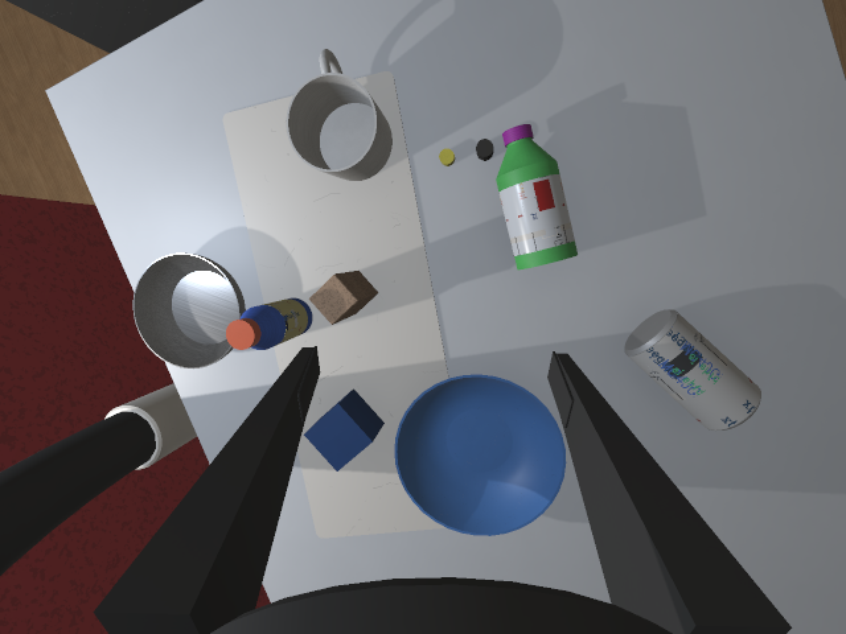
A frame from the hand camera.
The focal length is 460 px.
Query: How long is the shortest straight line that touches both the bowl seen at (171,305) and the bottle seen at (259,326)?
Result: 25 mm
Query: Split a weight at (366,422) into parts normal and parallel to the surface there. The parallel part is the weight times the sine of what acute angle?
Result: 90°
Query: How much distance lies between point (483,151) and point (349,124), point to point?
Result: 158 mm
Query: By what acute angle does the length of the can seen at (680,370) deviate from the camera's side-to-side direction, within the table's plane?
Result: 42°
